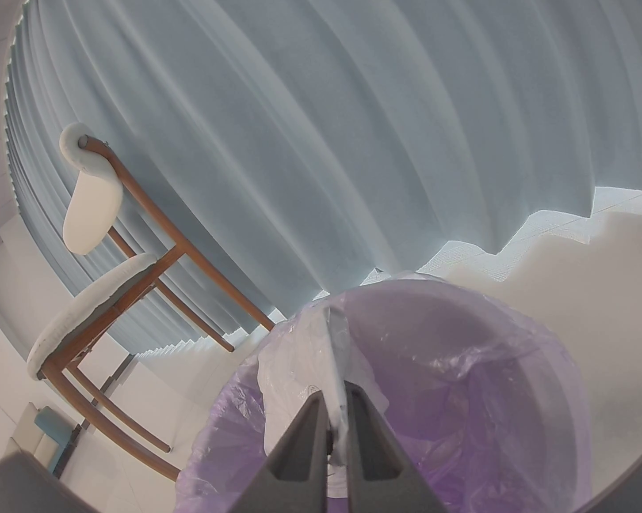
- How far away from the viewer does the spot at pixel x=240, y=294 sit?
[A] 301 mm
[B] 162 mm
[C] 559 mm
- [C] 559 mm
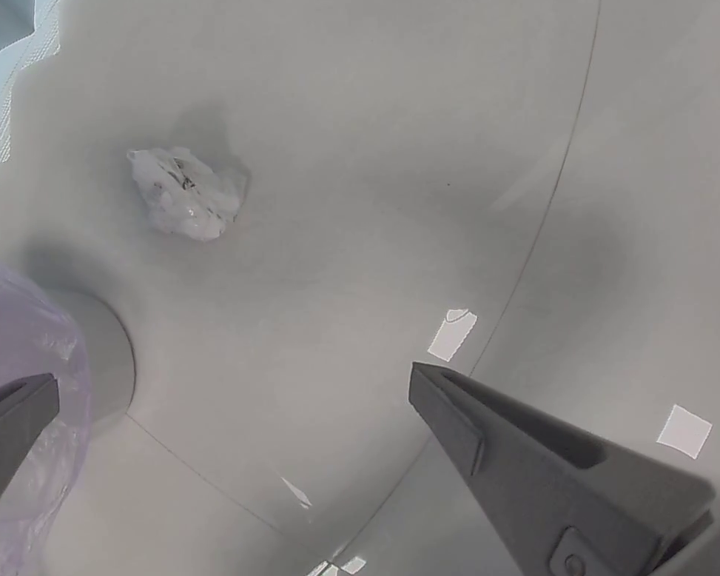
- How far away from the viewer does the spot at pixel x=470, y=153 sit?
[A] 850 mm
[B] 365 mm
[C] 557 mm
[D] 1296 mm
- [B] 365 mm
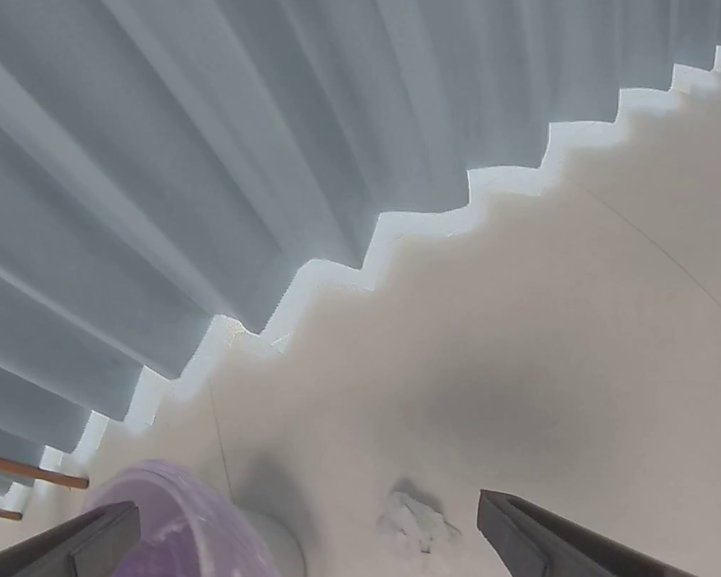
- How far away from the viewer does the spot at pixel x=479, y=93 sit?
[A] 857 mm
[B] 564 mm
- [B] 564 mm
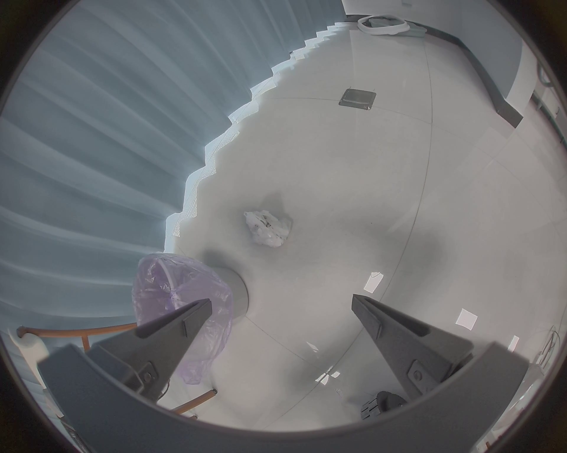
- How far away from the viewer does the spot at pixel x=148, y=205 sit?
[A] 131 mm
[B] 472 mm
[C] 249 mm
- [B] 472 mm
